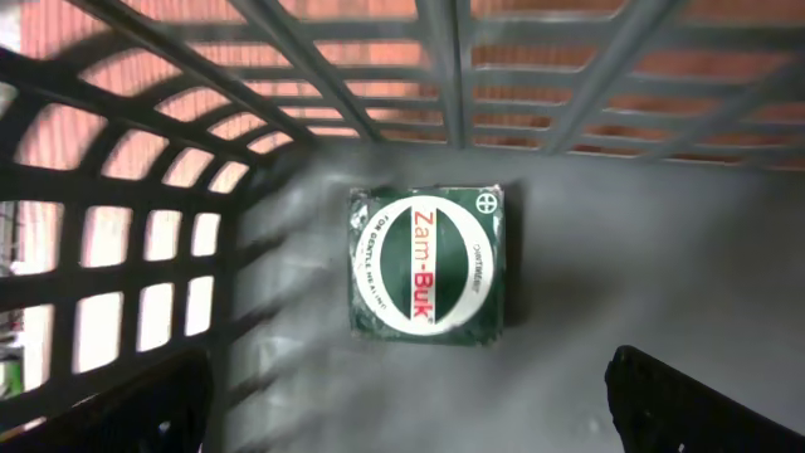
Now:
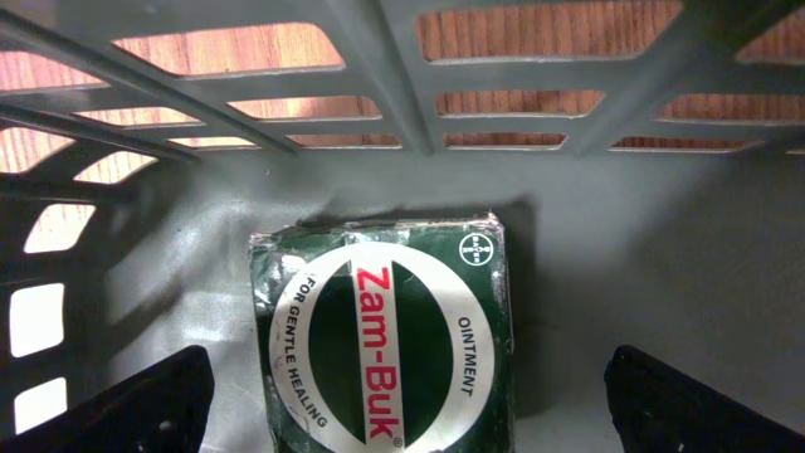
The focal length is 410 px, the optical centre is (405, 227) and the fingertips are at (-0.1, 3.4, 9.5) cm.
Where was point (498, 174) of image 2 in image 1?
[503, 164]
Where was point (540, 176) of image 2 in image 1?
[530, 166]
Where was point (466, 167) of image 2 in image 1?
[484, 159]
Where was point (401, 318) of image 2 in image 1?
[439, 242]
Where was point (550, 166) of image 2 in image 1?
[537, 159]
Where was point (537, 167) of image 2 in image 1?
[529, 160]
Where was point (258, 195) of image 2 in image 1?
[351, 172]
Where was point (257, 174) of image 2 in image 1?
[352, 157]
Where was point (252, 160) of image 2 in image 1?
[350, 148]
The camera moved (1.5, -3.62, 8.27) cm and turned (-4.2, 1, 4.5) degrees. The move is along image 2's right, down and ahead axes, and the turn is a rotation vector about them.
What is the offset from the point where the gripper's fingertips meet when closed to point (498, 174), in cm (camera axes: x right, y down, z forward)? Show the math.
Same point in image 1: (503, 164)
Lens distortion: small
With the camera's turn undone = (503, 164) rotated by (4.2, -1, -4.5) degrees = (490, 126)
Disparity in y = 126 - 174 = -48 px
Pixels from centre = 126 - 227 = -101 px
Depth = (focal length * move down - pixels from centre * move ahead) / disparity = (410 * (-3.62) - (-101) * 8.27) / (-48) = (-1484.2 - (-835.27)) / (-48) = -648.93 / (-48) = 13.5 cm
Right of the camera = (x - centre x) * depth / focal length = (498 - 405) * 13.5 / 410 = 3.1 cm
Down from the camera = (y - centre y) * depth / focal length = (174 - 227) * 13.5 / 410 = -1.7 cm
From the fingertips = (right, down, depth) - fingertips = (3.1, -1.7, 13.5) - (-0.1, 3.4, 9.5) = (3.2, -5.1, 4.0) cm
If I closed now, would that point be between the fingertips? no
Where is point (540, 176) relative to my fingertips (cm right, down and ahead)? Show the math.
Same point in image 1: (530, 166)
Lens distortion: small
With the camera's turn undone = (530, 166) rotated by (4.2, -1, -4.5) degrees = (518, 126)
Disparity in y = 126 - 176 = -50 px
Pixels from centre = 126 - 227 = -101 px
Depth = (focal length * move down - pixels from centre * move ahead) / disparity = (410 * (-3.62) - (-101) * 8.27) / (-50) = (-1484.2 - (-835.27)) / (-50) = -648.93 / (-50) = 13.0 cm
Right of the camera = (x - centre x) * depth / focal length = (540 - 405) * 13.0 / 410 = 4.3 cm
Down from the camera = (y - centre y) * depth / focal length = (176 - 227) * 13.0 / 410 = -1.6 cm
From the fingertips = (right, down, depth) - fingertips = (4.3, -1.6, 13.0) - (-0.1, 3.4, 9.5) = (4.4, -5.0, 3.5) cm
If I closed now, would that point be between the fingertips? no
